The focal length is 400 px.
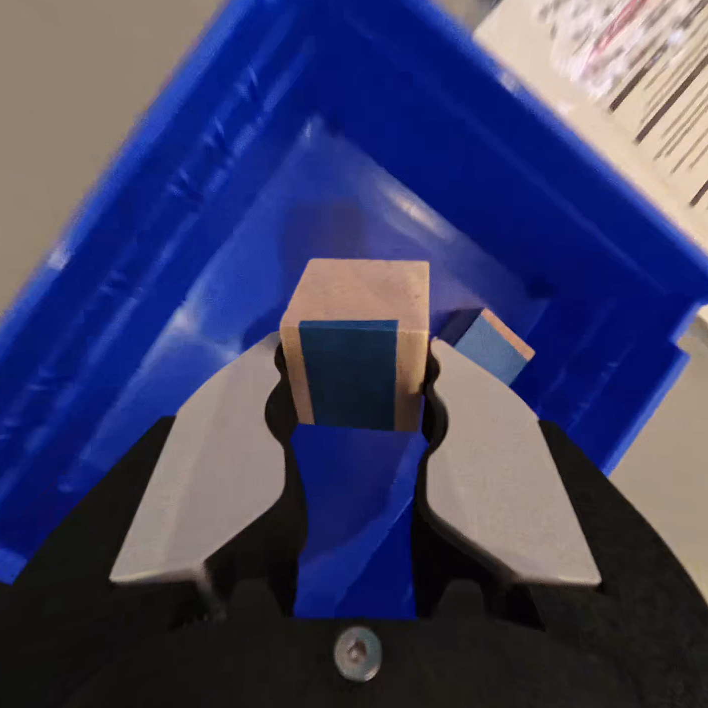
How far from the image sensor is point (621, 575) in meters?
0.059

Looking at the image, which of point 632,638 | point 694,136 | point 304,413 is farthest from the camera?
point 694,136

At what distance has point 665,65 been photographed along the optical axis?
26.1 centimetres

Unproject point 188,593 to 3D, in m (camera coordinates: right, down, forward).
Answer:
(-0.024, 0.036, 0.058)

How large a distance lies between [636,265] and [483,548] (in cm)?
17.6

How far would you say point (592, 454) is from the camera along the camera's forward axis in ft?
0.554

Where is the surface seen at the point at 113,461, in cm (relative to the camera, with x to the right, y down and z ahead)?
(-14.0, 6.3, 23.5)

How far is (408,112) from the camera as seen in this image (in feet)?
0.620

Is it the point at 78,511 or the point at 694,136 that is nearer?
the point at 78,511

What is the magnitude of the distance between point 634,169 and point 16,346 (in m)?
0.340

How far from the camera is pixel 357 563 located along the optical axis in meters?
0.255

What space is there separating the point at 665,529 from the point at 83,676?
36.6 centimetres

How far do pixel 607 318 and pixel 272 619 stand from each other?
21.7 centimetres

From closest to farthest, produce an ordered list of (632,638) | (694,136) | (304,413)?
(632,638), (304,413), (694,136)

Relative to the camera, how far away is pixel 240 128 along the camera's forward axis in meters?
0.176

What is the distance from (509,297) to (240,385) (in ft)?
0.668

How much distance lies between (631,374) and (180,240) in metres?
0.211

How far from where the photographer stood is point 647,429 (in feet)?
0.909

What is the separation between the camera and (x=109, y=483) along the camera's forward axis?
2.91 inches

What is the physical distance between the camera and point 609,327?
0.202m

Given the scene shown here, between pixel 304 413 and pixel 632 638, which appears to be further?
pixel 304 413

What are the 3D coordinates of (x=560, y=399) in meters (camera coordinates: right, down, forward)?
(0.105, 0.023, 0.201)
